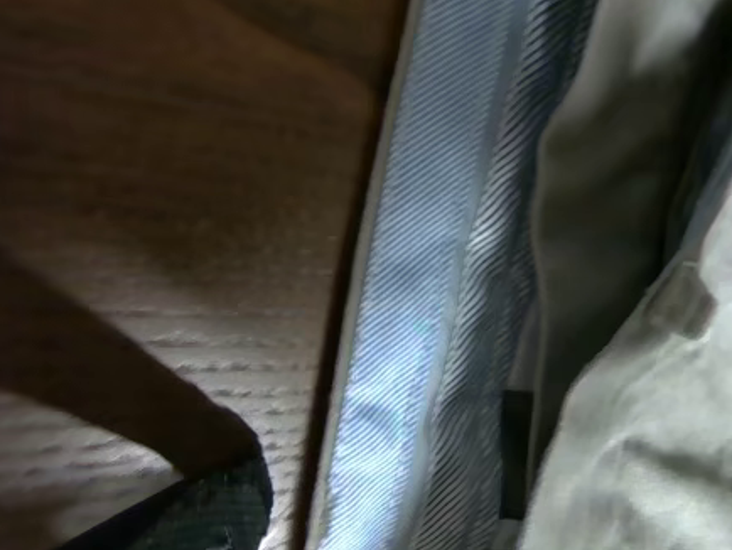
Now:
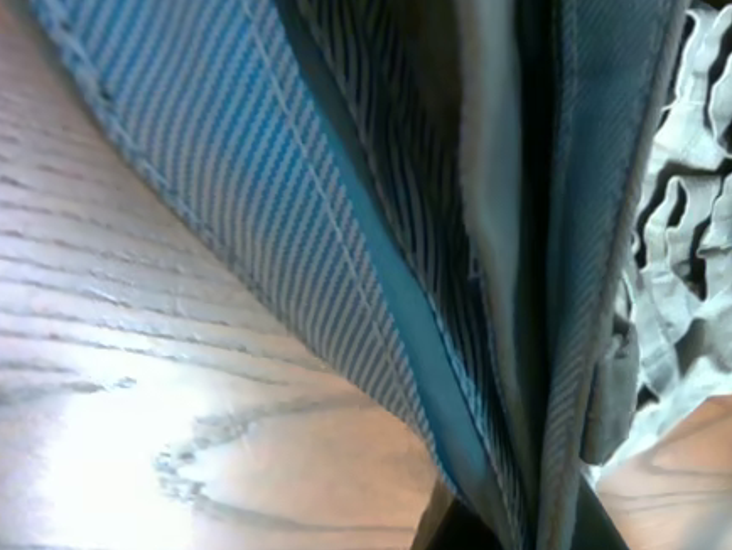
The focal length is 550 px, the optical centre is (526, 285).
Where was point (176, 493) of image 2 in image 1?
out of view
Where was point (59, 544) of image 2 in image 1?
out of view
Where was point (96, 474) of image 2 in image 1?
out of view
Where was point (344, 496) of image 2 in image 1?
out of view
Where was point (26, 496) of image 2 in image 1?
out of view
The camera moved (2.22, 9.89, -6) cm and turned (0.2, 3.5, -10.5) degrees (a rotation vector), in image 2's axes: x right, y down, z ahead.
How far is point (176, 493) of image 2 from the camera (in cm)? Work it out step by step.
In image 1: out of view, so can't triangulate
Estimated depth ≈ 19.7 cm
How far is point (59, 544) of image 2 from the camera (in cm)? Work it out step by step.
In image 1: out of view, so can't triangulate
Estimated depth ≈ 18.0 cm
